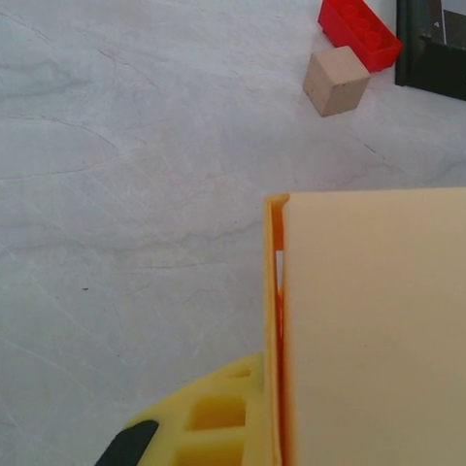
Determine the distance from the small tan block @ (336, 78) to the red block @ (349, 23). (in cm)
7.4cm
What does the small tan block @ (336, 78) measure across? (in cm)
4.7cm
